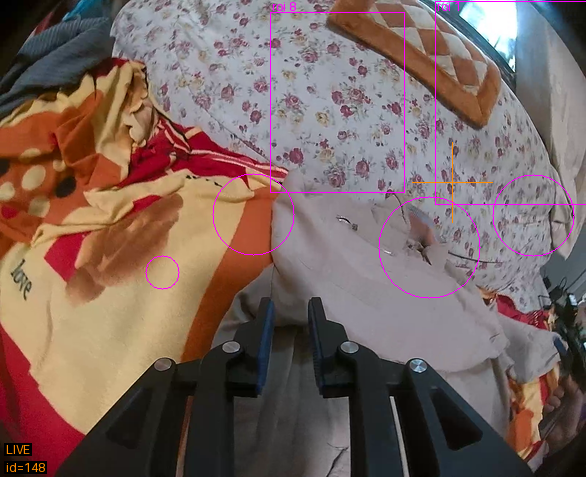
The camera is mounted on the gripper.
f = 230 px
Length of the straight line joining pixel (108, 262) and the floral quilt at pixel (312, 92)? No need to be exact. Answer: 38 cm.
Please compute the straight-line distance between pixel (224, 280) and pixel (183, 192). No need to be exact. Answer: 10 cm.
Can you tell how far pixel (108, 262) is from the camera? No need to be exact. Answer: 13 cm.
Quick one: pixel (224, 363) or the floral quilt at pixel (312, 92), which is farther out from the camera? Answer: The floral quilt at pixel (312, 92).
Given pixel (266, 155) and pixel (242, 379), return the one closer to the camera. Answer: Pixel (242, 379).
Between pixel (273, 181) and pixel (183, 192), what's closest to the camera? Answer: Pixel (183, 192).
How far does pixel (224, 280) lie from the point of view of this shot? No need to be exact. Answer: 18 cm.
